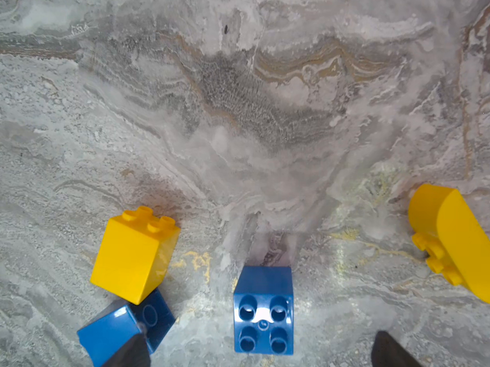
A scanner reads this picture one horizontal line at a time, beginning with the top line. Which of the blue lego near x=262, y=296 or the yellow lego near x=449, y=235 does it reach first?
the yellow lego

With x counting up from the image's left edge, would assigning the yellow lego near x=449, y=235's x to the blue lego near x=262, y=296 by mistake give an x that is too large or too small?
too large

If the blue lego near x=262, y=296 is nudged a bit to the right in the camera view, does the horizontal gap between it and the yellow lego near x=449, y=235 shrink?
yes

